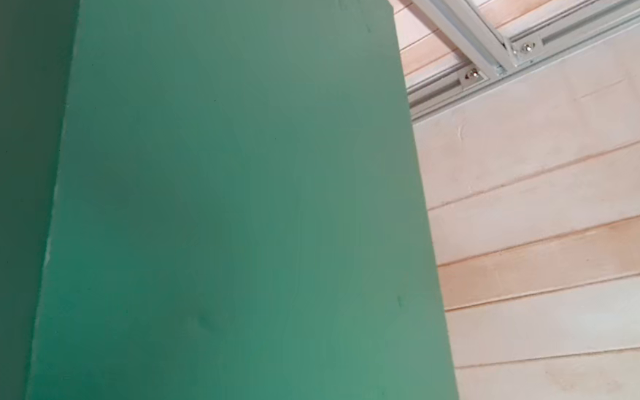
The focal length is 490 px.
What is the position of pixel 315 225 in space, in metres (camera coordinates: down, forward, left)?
(0.009, 0.183, 0.004)

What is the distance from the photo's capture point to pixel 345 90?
9.55 inches

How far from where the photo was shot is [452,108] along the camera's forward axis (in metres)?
0.746

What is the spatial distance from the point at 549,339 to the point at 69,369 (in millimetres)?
670

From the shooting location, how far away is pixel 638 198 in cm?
64.7

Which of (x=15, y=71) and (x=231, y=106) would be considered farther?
(x=231, y=106)

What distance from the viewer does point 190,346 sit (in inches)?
4.30

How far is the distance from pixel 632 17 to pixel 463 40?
0.173 metres

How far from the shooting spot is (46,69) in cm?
10.5

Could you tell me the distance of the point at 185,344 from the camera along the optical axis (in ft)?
0.353

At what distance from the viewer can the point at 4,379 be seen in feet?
0.241

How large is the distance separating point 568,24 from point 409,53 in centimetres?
15.9

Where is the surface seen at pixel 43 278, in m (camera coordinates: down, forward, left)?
(0.013, 0.078, 0.049)

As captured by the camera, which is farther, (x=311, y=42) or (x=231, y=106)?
(x=311, y=42)

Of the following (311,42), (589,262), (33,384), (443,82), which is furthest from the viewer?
(443,82)

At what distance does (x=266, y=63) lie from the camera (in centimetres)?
18.3

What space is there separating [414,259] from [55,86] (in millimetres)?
195

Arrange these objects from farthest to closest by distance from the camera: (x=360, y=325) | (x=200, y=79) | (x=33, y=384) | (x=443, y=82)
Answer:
(x=443, y=82), (x=360, y=325), (x=200, y=79), (x=33, y=384)

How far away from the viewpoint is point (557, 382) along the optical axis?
66.3 cm

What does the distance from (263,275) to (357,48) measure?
15.7cm

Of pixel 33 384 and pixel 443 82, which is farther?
pixel 443 82

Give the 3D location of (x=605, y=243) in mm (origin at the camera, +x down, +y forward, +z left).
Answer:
(44, 656, -288)

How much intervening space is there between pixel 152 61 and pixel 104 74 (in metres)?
0.020
